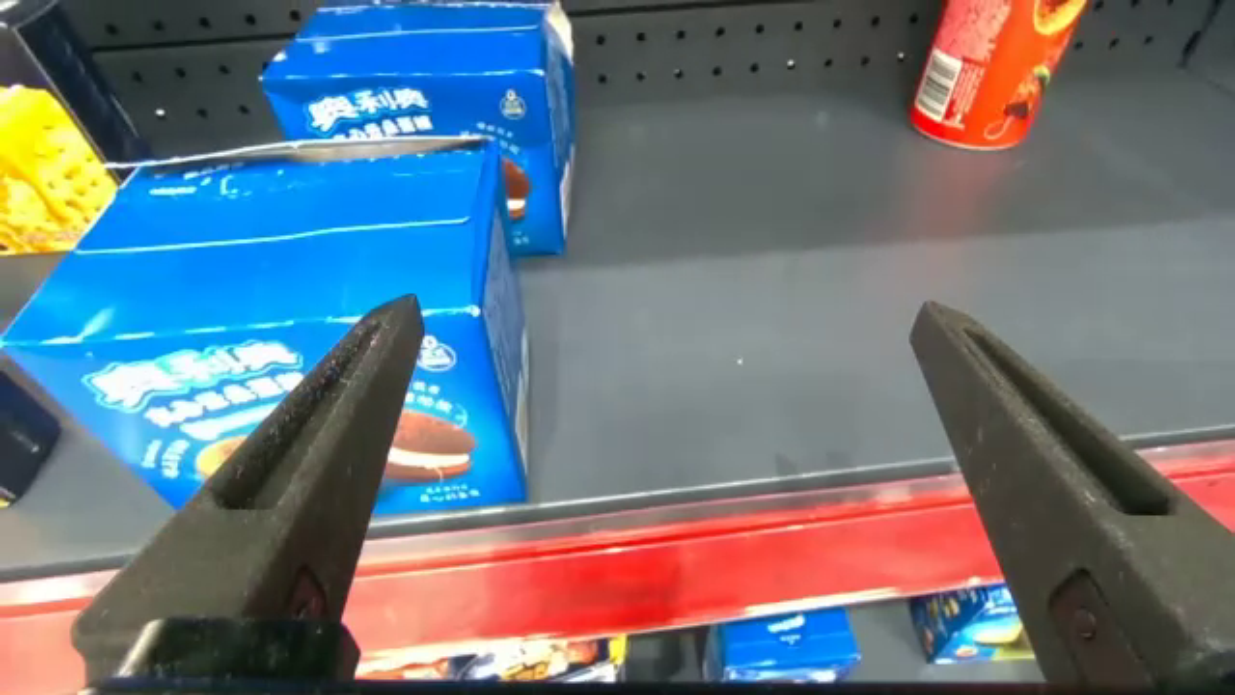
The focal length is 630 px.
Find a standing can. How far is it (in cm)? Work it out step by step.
Pixel: (985, 68)
Endpoints: (932, 44), (1049, 83)
Size in the image = √((1049 - 932)² + (83 - 44)²) = 123 px
True size ≈ 6.3 cm
Distance from the camera = focal length × true size / size in the image = 630 × 6.3 / 123 = 32.3 cm
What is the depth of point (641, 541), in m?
0.203
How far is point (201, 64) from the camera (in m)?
0.345
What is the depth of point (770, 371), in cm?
24.0
